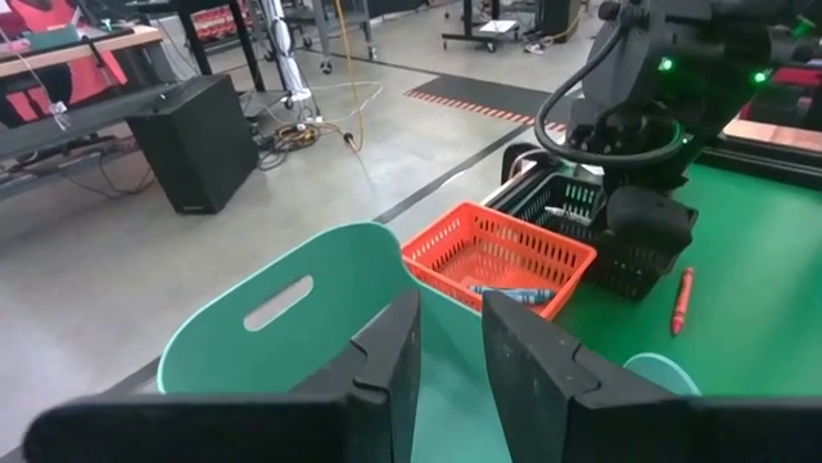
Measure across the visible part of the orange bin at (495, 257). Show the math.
Actual span ~ 15.7 cm
Edge pixels: (417, 234), (572, 293)
Span in the image = sqrt((572 - 417)**2 + (293 - 234)**2) = 166 px
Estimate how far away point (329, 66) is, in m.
4.209
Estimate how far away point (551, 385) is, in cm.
6.5
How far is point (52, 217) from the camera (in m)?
2.400
